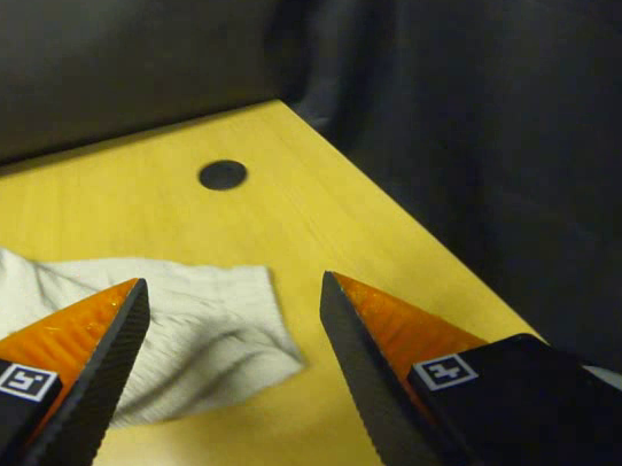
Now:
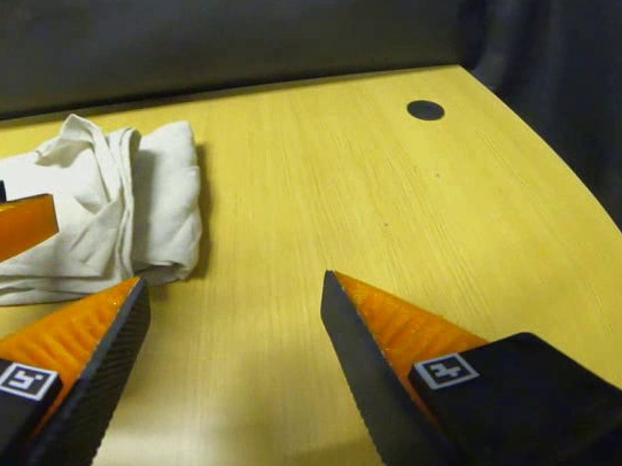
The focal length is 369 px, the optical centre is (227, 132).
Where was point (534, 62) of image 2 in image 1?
[376, 83]
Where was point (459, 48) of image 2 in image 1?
[275, 80]
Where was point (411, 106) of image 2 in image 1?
[205, 170]
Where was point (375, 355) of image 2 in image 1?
on the gripper
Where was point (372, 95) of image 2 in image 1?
[159, 160]
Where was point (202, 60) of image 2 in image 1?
out of view
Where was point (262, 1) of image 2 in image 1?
out of view
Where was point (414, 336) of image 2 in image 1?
on the gripper
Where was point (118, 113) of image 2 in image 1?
out of view
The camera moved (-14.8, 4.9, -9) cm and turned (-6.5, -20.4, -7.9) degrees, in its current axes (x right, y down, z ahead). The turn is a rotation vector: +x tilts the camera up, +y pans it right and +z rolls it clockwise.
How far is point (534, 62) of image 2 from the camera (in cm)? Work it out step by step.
Match in image 1: (376, 83)
Lens distortion: too large to triangulate
Depth: about 52.0 cm
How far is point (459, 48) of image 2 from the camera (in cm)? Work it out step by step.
Match in image 1: (275, 80)
Lens distortion: too large to triangulate
Depth: about 53.9 cm
